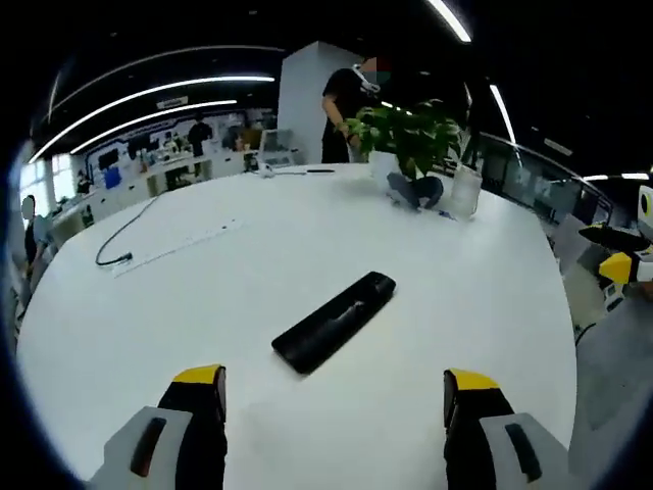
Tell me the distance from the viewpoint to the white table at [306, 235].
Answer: 35.5 cm
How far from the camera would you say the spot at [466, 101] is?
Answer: 113.4 cm
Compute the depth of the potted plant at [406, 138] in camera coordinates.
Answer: 49.2 cm
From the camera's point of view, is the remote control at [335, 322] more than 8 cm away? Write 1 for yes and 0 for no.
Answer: 1
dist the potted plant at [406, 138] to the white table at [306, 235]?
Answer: 40.0 cm
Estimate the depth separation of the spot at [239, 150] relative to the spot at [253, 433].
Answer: 208.1 cm
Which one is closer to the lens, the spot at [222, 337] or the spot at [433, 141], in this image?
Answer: The spot at [222, 337]
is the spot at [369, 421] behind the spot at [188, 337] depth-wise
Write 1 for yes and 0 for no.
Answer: 0
